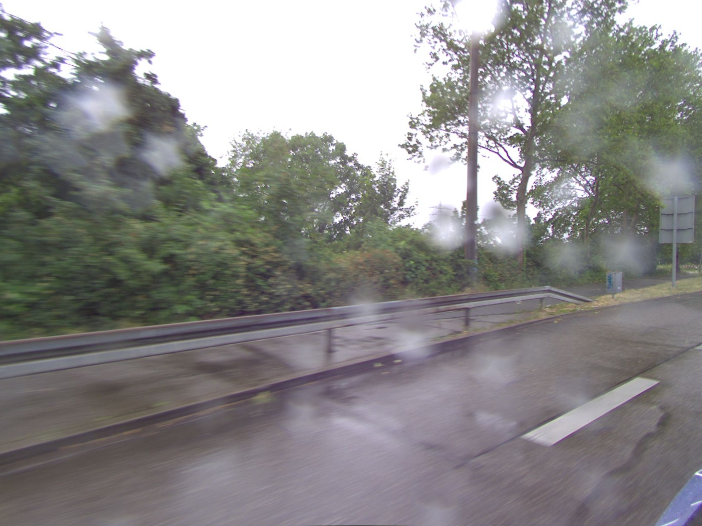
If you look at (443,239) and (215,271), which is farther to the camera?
(443,239)

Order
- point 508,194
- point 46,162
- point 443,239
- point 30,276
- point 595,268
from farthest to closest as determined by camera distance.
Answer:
point 595,268 → point 508,194 → point 443,239 → point 46,162 → point 30,276

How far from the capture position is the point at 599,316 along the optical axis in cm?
1127

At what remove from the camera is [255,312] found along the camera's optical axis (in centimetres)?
988

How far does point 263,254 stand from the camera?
9.56 m

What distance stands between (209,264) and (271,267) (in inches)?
67.1

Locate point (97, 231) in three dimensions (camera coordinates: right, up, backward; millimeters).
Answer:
(-4366, 528, -7595)

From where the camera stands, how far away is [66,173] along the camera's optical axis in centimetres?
954

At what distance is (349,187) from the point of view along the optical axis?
55753 millimetres

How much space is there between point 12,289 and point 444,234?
14.8 meters

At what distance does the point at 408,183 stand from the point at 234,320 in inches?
680

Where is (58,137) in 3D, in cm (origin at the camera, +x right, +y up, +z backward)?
(-633, 262, -953)

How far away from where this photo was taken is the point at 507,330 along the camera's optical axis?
904cm

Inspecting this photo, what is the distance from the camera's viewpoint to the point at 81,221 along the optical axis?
8.32 meters

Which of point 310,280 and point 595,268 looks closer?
point 310,280

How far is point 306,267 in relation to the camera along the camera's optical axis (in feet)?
35.6

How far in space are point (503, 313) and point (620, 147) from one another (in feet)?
36.5

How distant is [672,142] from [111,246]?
108ft

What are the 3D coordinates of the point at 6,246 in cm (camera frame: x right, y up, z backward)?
(-551, 26, -709)

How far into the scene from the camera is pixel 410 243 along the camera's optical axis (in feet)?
49.1

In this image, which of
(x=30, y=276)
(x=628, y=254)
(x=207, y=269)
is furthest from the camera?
(x=628, y=254)

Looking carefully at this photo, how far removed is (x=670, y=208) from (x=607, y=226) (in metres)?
20.8

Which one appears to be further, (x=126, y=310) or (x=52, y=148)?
(x=52, y=148)
